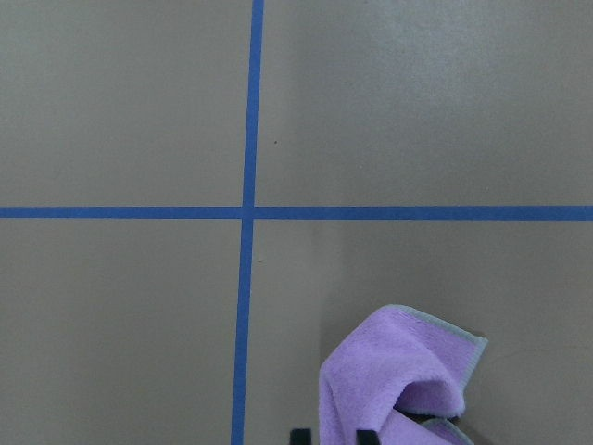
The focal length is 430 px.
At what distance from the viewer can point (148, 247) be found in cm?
35.9

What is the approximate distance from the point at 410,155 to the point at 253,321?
0.572 feet

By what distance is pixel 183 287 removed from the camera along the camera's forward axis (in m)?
0.35

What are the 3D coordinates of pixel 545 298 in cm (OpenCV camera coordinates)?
(16.8, 5.3, 28.9)

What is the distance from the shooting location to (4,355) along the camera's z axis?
14.99 inches

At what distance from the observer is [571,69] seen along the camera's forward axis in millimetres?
299

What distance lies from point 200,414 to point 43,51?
0.36m

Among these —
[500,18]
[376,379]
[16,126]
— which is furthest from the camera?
[16,126]

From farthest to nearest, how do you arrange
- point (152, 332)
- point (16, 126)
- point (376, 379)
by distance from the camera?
point (16, 126)
point (152, 332)
point (376, 379)

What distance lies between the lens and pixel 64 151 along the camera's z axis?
0.39m

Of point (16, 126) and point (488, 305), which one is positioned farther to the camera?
point (16, 126)

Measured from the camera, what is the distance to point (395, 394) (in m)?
0.25

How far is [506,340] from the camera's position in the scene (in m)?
0.29

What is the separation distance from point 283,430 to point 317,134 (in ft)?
0.74

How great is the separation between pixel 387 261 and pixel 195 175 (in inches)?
6.73

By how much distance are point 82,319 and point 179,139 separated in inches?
6.87

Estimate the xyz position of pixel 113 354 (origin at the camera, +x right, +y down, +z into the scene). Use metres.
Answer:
(-0.154, 0.111, 0.357)

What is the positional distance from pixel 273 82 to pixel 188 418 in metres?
0.28

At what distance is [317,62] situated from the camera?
34.1 centimetres

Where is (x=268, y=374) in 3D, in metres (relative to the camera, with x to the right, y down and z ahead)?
(-0.022, 0.117, 0.327)

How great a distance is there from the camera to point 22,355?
37.7 centimetres

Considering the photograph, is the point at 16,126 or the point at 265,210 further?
the point at 16,126
